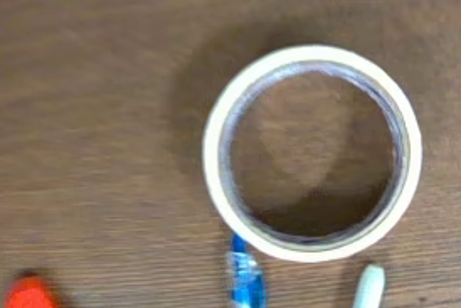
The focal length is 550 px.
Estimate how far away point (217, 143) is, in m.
0.249
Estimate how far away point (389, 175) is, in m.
0.257
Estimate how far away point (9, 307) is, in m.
0.295
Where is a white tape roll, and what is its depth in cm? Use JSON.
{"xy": [313, 58], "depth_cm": 23.5}
